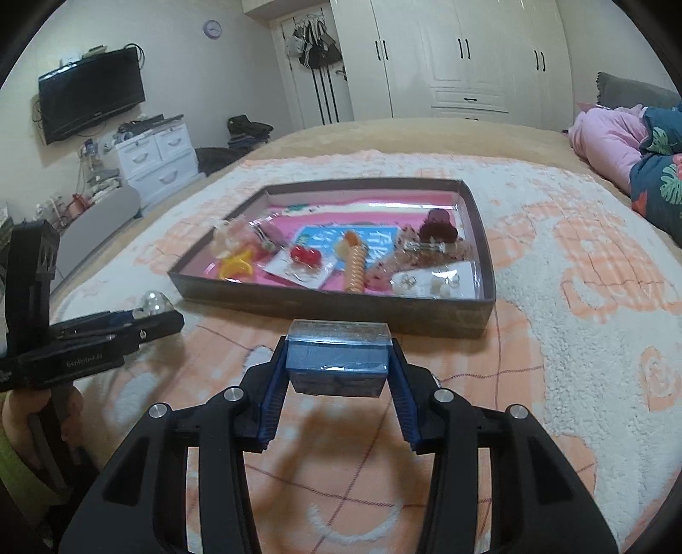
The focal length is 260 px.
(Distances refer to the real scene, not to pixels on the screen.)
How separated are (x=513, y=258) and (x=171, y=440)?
0.29 meters

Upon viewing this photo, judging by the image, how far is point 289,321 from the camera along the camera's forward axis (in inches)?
8.24

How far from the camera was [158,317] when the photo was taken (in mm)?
162

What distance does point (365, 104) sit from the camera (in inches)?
86.67

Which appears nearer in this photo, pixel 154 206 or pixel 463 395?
pixel 463 395

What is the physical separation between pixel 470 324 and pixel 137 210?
152.7 centimetres

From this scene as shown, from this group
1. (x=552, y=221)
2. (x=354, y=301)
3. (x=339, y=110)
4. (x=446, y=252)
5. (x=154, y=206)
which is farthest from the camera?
(x=339, y=110)

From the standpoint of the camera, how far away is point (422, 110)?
6.784ft

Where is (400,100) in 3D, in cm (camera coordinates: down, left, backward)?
(-176.4, -60.2, -207.0)

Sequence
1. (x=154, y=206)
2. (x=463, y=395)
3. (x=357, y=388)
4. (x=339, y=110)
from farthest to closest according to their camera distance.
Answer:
(x=339, y=110)
(x=154, y=206)
(x=463, y=395)
(x=357, y=388)

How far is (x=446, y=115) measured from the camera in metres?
2.01

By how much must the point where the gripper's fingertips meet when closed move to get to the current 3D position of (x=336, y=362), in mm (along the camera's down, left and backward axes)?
(-5, 2, 30)

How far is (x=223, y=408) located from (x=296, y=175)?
0.55m

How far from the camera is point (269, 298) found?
200 mm

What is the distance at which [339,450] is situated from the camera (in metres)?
0.12

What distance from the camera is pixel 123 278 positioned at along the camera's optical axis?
0.33m

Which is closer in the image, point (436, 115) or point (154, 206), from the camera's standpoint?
point (154, 206)

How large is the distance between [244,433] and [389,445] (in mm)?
91

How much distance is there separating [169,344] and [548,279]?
1.174 ft

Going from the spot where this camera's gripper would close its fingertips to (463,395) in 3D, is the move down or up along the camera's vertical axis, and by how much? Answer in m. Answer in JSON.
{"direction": "down", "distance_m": 0.033}

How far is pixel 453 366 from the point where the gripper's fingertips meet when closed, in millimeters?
80

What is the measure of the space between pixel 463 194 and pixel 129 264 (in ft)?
1.81

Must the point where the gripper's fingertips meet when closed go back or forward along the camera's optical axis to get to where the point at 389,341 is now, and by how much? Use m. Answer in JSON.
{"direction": "back", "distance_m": 0.027}

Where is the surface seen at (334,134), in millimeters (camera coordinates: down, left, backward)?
(-661, 17, -1052)

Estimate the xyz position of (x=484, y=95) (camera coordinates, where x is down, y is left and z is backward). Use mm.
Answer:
(-1761, -1383, -1729)

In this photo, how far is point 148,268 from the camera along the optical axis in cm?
33.7

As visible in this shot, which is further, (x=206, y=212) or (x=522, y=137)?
(x=522, y=137)
